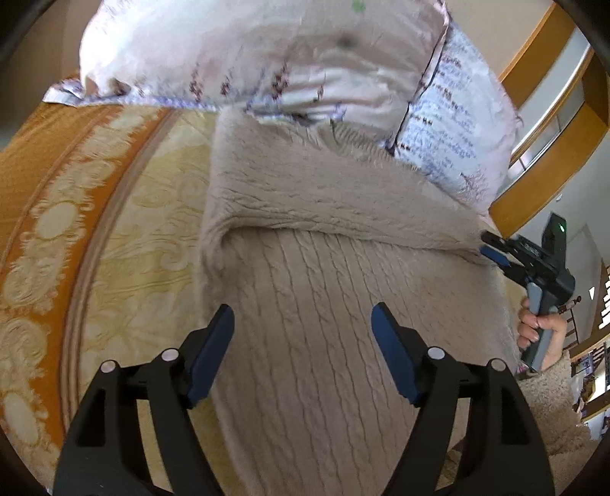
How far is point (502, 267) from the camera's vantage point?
27.4cm

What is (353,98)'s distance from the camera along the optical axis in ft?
0.887

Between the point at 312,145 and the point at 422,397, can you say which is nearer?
the point at 422,397

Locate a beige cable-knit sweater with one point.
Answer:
(313,305)

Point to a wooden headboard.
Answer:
(534, 191)

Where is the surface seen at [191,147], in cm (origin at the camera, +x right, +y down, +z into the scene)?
(-11.4, -10.3, 20.2)

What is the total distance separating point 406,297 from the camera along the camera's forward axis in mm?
202

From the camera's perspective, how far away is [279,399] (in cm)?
11.0

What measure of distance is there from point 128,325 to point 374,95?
1.253 ft

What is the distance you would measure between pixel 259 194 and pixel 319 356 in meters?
0.133

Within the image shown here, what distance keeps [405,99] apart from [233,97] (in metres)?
0.293

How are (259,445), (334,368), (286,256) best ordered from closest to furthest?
(259,445)
(334,368)
(286,256)

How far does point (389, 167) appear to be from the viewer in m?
0.353

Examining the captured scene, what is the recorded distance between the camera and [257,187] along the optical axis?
0.631ft

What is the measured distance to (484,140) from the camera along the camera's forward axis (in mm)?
347

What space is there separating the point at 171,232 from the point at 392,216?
23.7 cm

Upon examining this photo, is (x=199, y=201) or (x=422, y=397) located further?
(x=199, y=201)

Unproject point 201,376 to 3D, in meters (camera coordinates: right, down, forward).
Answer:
(-0.036, 0.044, 0.068)

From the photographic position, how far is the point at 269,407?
0.345 feet
